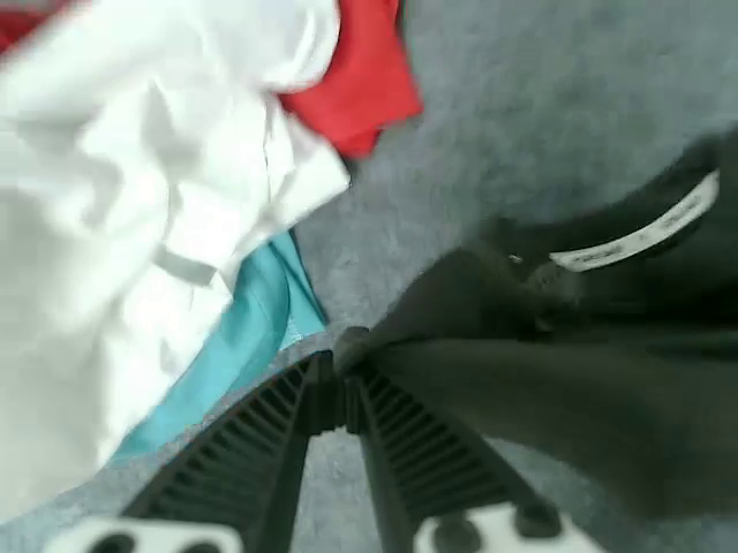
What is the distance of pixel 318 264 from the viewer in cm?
27.0

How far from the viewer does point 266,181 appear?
231 mm

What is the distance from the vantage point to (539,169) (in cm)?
26.4

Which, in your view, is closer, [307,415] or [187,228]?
[307,415]

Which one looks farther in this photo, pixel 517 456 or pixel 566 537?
pixel 517 456

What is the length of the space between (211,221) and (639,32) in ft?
0.755

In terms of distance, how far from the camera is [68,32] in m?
0.188

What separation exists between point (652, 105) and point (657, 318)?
10.7cm

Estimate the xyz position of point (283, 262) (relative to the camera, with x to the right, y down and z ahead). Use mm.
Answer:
(-42, -8, 262)

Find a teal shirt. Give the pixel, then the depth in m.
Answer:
(254, 327), 0.246 m

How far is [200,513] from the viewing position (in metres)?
0.080

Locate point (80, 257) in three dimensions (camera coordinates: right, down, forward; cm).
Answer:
(-11.1, -0.8, 20.2)

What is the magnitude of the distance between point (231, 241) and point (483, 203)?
0.415 feet

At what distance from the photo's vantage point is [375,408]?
4.31 inches

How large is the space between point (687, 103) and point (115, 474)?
350 mm

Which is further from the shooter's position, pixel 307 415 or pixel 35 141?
pixel 35 141

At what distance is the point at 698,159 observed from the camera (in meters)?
0.258

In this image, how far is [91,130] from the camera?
19.1cm
